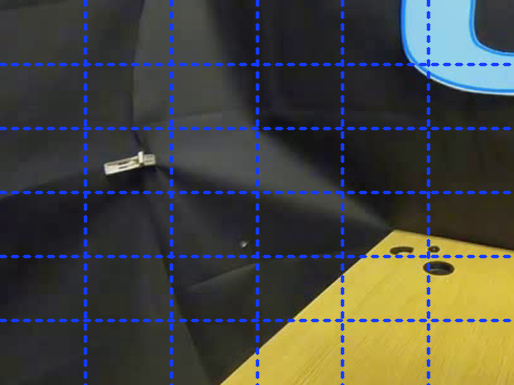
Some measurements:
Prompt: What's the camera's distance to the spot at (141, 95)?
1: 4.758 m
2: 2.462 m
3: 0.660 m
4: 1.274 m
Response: 3: 0.660 m

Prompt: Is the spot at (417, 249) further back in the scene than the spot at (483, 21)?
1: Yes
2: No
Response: 1: Yes

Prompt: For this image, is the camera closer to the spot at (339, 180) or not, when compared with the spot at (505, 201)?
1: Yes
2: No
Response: 2: No

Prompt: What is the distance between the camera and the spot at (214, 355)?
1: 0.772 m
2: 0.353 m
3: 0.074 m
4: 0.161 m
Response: 1: 0.772 m

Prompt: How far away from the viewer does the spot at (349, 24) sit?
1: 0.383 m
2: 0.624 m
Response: 2: 0.624 m

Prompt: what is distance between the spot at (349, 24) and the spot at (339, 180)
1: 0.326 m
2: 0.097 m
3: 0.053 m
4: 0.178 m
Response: 1: 0.326 m

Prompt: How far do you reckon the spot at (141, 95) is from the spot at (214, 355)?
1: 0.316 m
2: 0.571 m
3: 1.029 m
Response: 2: 0.571 m

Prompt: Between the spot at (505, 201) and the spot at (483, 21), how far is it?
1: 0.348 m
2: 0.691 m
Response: 1: 0.348 m

